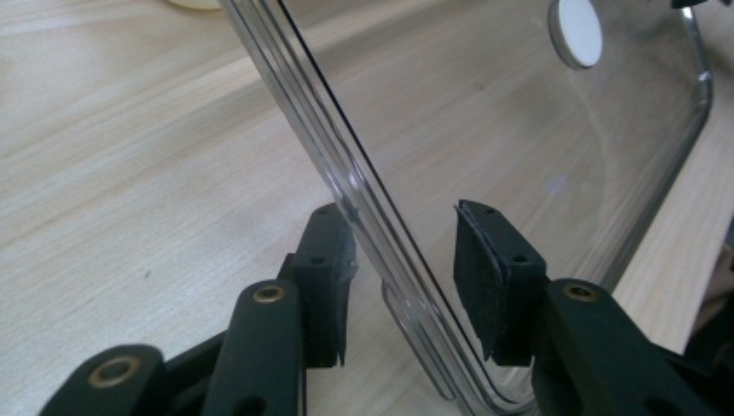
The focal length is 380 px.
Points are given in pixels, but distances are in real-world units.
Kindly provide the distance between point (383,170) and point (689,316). 16.3 cm
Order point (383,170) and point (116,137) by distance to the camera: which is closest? point (116,137)
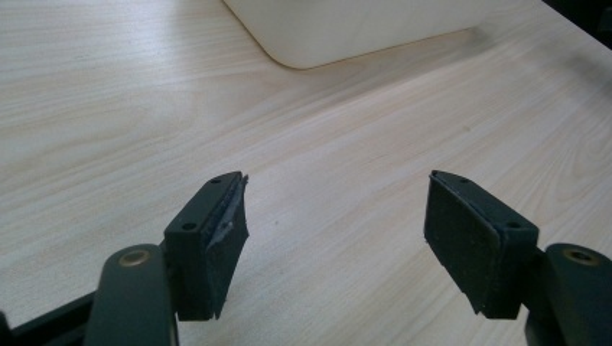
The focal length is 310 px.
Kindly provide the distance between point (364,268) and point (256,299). 5.7 cm
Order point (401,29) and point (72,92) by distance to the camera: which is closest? point (72,92)
